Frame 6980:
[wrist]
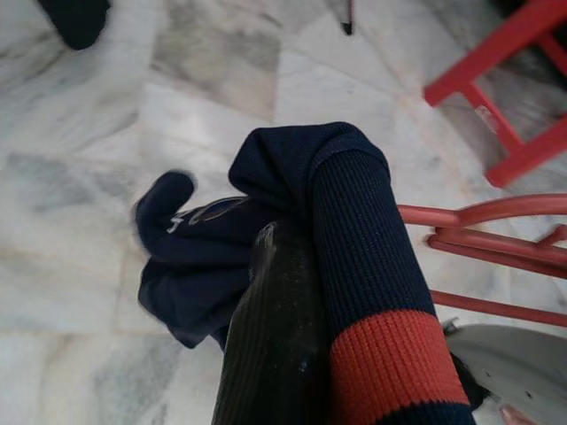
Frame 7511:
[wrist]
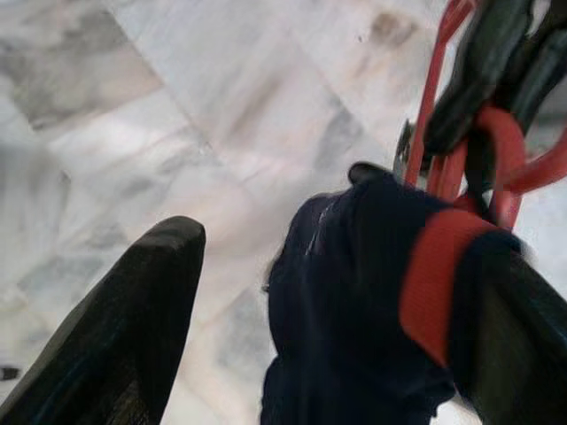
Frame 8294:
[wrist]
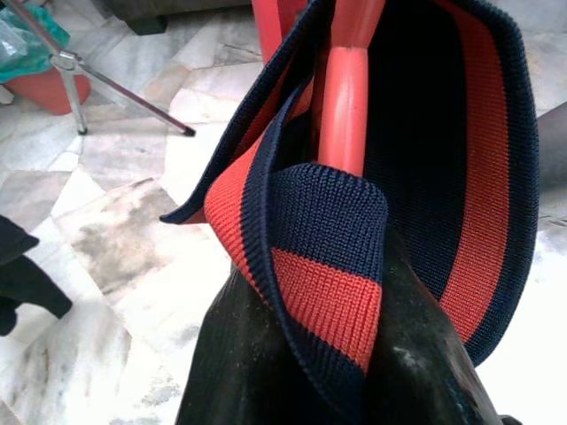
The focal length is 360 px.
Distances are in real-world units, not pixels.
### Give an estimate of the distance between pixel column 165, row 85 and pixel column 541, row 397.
1317 millimetres.

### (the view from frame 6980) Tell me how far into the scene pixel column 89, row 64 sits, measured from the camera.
829 millimetres.

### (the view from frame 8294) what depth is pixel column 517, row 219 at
92 millimetres.

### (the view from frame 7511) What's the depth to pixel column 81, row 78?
842 millimetres.

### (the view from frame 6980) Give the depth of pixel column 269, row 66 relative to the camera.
896 millimetres.

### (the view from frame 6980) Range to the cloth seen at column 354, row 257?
63 millimetres.

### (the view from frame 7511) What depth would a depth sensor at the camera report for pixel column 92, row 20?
853 millimetres.

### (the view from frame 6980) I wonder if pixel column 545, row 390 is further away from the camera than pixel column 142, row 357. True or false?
False.

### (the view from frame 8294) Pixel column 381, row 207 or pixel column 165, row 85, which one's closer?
Pixel column 381, row 207.

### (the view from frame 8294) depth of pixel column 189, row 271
915 millimetres.

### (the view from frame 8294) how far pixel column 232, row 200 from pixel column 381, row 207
27 millimetres.

